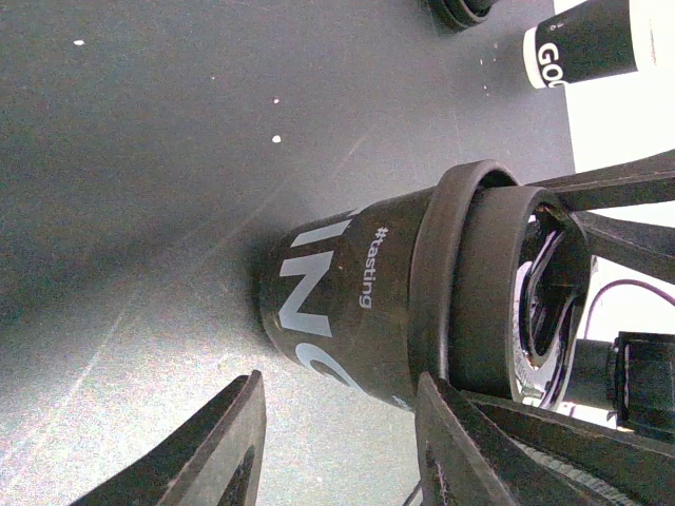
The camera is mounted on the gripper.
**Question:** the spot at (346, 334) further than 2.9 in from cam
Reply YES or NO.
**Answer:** YES

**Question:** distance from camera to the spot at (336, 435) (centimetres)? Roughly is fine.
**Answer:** 21 cm

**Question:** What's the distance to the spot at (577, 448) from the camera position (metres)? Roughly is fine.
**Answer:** 0.08 m

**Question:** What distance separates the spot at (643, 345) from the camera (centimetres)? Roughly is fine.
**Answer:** 33 cm

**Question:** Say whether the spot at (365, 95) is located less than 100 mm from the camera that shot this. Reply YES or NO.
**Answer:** NO

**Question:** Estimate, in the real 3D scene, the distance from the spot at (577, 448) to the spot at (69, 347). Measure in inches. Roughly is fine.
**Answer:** 5 in

